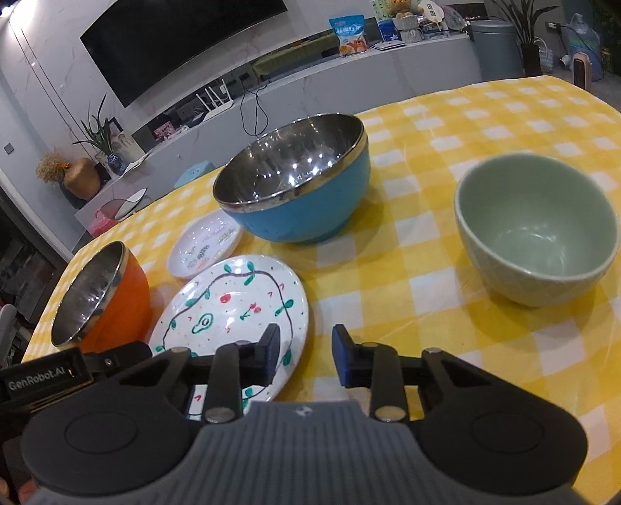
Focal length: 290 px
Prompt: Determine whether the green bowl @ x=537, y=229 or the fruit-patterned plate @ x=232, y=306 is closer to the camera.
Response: green bowl

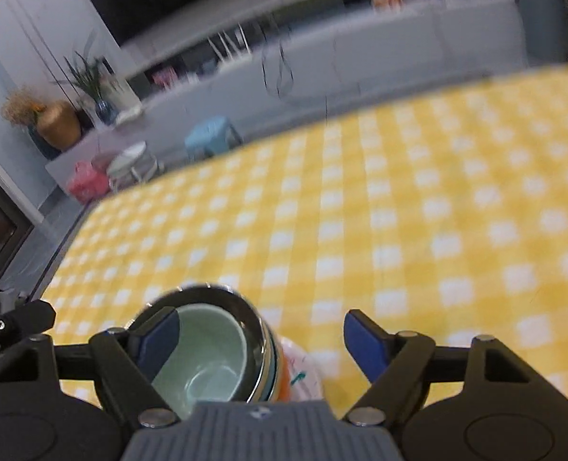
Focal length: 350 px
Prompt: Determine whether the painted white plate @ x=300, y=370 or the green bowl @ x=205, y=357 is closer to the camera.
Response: green bowl

